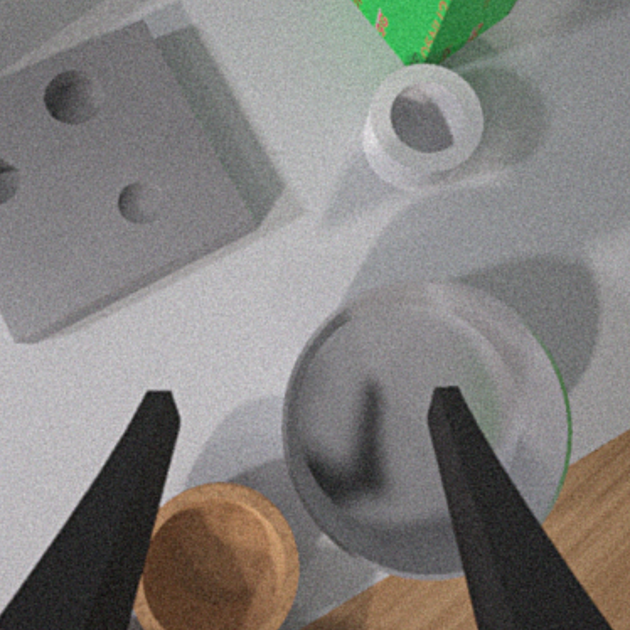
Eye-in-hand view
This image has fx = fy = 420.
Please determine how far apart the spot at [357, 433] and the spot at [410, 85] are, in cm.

15.0

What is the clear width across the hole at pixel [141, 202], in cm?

1.9

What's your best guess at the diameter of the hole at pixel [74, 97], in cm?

2.5

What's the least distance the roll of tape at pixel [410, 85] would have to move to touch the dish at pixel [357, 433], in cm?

4.9

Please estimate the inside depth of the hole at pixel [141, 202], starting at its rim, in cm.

0.4

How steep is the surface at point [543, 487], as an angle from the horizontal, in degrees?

83

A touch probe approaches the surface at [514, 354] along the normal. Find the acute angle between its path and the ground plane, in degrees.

10

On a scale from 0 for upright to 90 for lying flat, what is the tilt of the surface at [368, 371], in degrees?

90

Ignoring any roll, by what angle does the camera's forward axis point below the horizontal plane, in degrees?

82

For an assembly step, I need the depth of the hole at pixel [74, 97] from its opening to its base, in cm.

0.8

